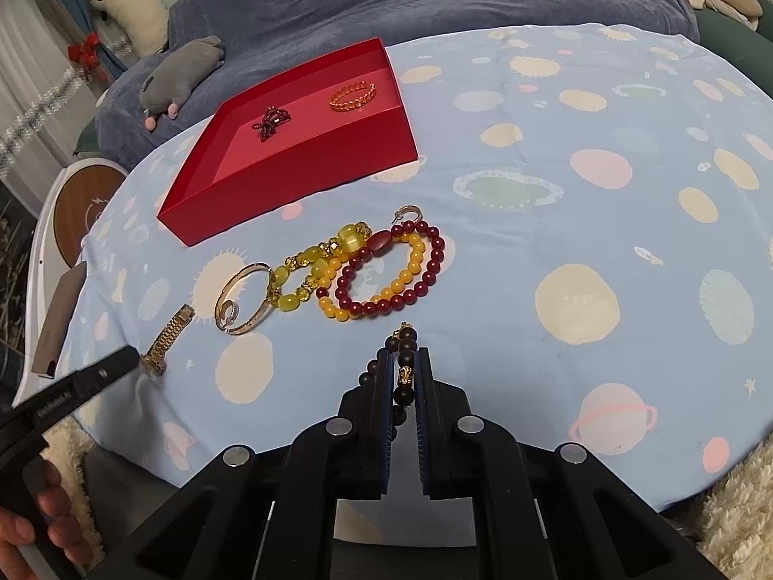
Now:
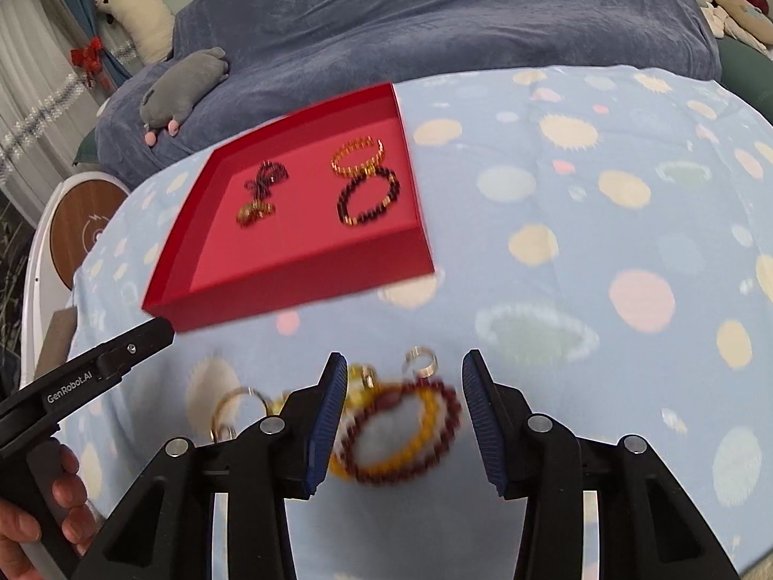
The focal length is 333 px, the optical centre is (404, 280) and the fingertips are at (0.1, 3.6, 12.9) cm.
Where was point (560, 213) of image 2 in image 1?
[524, 115]
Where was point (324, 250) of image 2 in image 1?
[326, 133]
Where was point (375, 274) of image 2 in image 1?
[367, 160]
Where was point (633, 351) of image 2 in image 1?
[596, 201]
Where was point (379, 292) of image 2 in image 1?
[371, 177]
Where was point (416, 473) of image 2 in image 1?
[406, 301]
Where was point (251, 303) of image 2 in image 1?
[260, 200]
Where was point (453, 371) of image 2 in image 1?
[435, 220]
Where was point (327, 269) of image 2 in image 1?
[326, 152]
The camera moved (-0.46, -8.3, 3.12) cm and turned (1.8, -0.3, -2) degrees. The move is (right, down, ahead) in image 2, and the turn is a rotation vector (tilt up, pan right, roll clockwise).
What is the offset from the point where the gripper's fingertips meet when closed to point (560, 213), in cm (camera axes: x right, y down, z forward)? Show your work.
In image 1: (524, 115)
Lens distortion: too large to triangulate
Estimated depth ≈ 22.5 cm
Right of the camera ≈ 11.6 cm
Down from the camera ≈ -5.0 cm
Offset = (right, down, depth) − fingertips = (11.6, -5.0, 22.5) − (0.1, 3.6, 12.9) = (11.5, -8.6, 9.6) cm
Between the fingers? no
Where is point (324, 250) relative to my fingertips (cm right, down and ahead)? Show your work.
In image 1: (326, 133)
Lens distortion: too large to triangulate
Estimated depth ≈ 18.8 cm
Right of the camera = (x − centre x) × depth / focal length = (324 − 404) × 18.8 / 333 = -4.5 cm
Down from the camera = (y − centre y) × depth / focal length = (250 − 280) × 18.8 / 333 = -1.7 cm
Offset = (right, down, depth) − fingertips = (-4.5, -1.7, 18.8) − (0.1, 3.6, 12.9) = (-4.6, -5.3, 5.9) cm
Between the fingers? no
